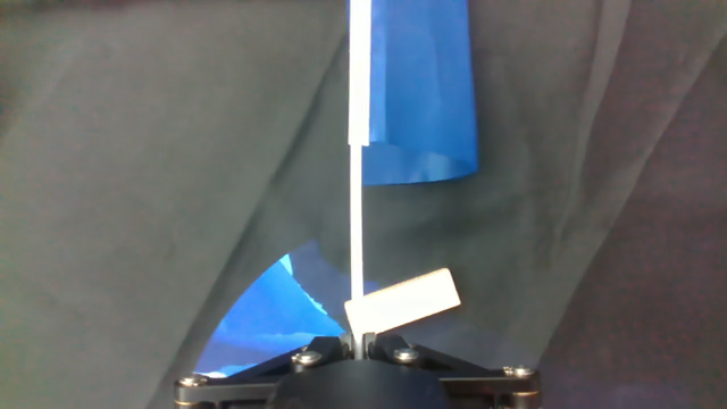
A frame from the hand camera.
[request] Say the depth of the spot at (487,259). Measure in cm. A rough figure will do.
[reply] I'd say 36 cm.
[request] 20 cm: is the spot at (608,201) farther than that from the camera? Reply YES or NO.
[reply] YES
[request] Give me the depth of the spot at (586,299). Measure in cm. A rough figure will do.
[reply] Estimated at 36 cm.
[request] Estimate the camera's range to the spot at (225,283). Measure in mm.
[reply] I'd estimate 352 mm.
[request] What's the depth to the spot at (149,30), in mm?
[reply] Estimated at 358 mm.
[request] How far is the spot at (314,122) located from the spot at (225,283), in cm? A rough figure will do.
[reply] Close to 13 cm.
